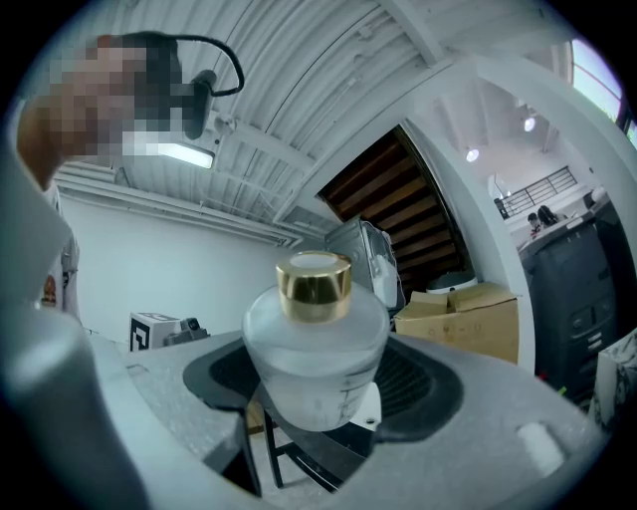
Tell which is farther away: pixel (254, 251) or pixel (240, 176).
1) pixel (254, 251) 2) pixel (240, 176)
1
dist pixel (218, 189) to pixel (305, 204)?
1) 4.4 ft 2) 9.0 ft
1
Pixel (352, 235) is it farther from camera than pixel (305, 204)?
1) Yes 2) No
2
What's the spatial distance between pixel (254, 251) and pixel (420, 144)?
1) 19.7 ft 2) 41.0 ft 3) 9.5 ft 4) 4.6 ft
3
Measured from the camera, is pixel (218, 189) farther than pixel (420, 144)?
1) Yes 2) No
1
